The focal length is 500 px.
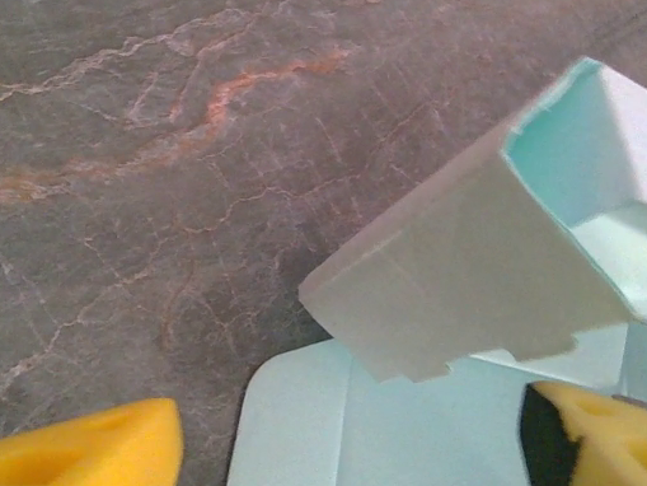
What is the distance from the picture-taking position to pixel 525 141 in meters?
0.116

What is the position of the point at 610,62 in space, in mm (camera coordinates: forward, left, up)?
(435, -261, 163)

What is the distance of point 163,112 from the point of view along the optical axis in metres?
0.176

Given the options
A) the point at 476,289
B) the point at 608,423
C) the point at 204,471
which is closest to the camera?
the point at 608,423

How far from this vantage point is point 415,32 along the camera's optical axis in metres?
0.276

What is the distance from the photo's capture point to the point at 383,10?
0.871 feet

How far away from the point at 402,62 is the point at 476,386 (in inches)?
6.53

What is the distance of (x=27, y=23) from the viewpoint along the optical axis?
15.9 centimetres

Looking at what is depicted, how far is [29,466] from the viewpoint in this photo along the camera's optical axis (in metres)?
0.075

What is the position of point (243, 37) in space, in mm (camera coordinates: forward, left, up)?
(206, 33, 86)

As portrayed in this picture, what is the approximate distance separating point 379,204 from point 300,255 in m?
0.050

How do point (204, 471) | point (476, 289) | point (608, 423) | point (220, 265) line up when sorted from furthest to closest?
point (220, 265) → point (204, 471) → point (476, 289) → point (608, 423)

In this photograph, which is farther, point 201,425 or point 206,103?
point 206,103

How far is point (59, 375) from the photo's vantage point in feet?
0.450

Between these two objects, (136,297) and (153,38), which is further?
(153,38)

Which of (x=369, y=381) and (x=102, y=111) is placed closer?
(x=102, y=111)

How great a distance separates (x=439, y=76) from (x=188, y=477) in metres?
0.231

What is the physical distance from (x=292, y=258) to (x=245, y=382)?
0.048 m

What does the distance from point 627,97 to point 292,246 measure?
0.395ft

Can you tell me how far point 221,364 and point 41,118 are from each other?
0.094 m

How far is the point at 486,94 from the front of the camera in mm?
299

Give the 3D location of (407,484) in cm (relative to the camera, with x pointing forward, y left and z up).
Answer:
(18.2, -3.0, -8.7)

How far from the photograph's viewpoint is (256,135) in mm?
196
